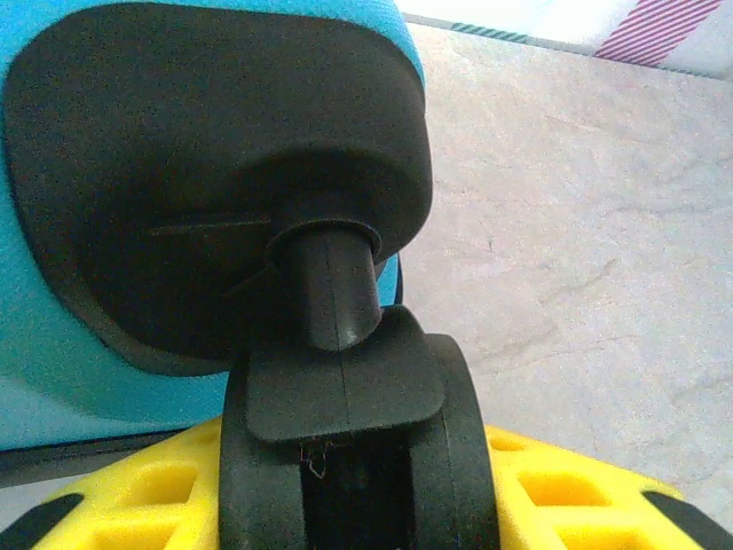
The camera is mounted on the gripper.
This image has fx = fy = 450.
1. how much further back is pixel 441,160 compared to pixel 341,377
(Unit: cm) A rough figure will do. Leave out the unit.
33
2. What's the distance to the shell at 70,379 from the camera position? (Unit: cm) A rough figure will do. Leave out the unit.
10
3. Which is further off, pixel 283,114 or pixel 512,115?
pixel 512,115
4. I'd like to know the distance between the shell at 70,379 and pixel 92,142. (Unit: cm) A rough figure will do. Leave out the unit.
6
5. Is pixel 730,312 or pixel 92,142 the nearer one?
pixel 92,142
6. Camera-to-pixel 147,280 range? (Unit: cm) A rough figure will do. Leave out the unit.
7
